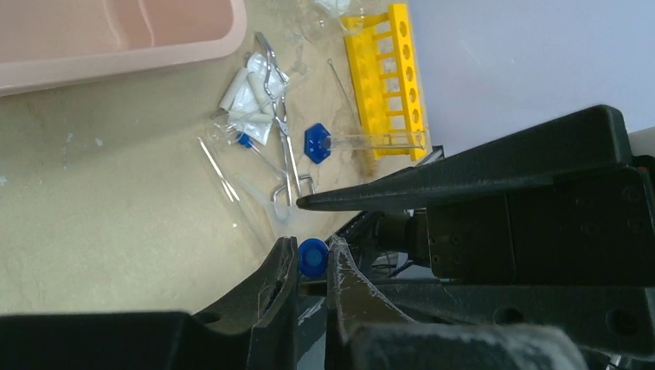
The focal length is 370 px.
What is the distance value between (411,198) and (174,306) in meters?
0.32

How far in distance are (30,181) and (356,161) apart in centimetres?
42.2

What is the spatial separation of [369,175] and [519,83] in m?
0.34

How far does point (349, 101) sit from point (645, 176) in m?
0.49

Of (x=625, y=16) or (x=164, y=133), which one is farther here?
(x=625, y=16)

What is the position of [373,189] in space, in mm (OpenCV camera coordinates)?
(19, 2, 152)

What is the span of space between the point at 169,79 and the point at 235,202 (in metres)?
0.15

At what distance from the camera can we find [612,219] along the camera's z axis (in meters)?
0.12

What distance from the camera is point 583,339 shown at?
11.8 cm

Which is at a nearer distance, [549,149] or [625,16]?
[549,149]

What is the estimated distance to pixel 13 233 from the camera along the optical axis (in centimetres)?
28.1

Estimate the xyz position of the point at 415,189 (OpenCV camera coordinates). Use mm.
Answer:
(35, 2, 148)

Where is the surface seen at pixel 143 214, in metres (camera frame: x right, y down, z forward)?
(-0.174, 0.028, 0.353)

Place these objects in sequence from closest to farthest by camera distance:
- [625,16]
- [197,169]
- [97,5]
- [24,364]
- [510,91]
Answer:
[24,364], [97,5], [197,169], [625,16], [510,91]

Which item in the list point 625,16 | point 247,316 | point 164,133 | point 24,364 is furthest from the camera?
point 625,16

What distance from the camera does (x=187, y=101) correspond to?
1.256 feet

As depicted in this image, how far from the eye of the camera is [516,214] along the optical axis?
0.497 feet

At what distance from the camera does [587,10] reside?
0.57 m

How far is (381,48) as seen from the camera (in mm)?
629

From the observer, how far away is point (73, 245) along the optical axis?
31.1cm

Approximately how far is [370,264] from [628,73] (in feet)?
1.68

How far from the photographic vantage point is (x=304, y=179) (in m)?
0.52

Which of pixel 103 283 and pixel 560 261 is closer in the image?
pixel 560 261
